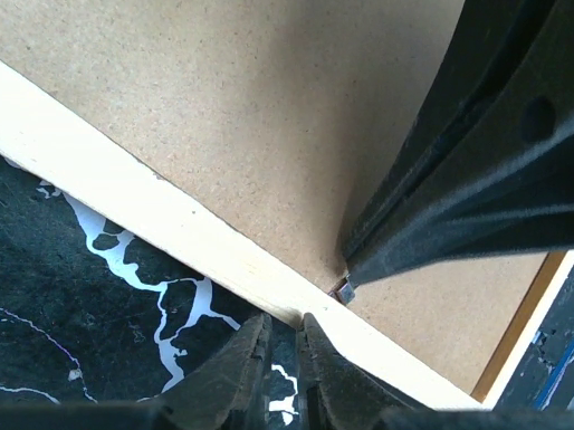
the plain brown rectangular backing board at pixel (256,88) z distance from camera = 5.0 in
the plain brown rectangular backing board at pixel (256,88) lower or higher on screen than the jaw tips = higher
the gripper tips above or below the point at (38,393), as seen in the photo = above
